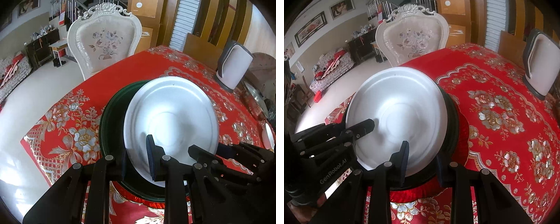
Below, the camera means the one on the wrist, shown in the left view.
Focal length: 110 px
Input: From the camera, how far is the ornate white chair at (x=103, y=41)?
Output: 52.9 centimetres
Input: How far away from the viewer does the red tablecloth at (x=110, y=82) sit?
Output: 28.6 centimetres
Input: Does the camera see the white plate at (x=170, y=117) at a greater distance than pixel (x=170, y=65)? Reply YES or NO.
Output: NO
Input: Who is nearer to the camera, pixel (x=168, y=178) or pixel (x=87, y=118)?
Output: pixel (x=168, y=178)
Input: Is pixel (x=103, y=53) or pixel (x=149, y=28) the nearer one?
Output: pixel (x=103, y=53)
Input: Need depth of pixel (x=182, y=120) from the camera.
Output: 14.8 centimetres
